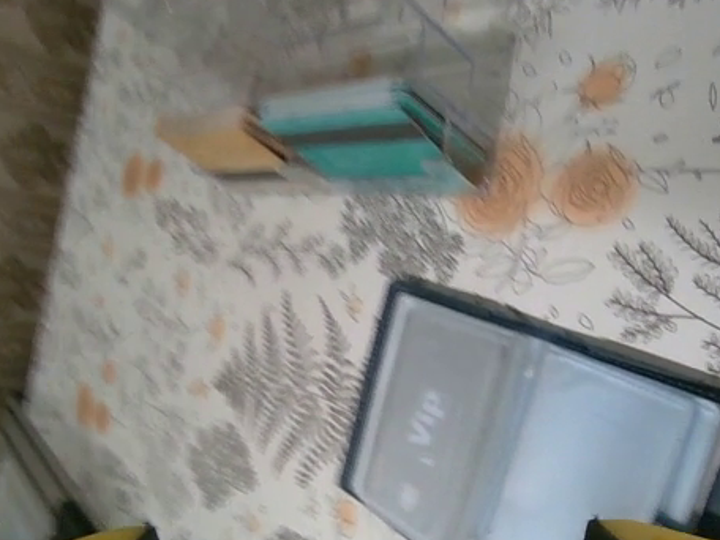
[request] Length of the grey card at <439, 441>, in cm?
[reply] Approx. 9.5cm.
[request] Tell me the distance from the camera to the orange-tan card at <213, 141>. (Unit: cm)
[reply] Approx. 31.8cm.
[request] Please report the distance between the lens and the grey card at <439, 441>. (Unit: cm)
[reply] Approx. 25.0cm.
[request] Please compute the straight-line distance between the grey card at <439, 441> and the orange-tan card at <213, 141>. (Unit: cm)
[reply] Approx. 19.1cm.
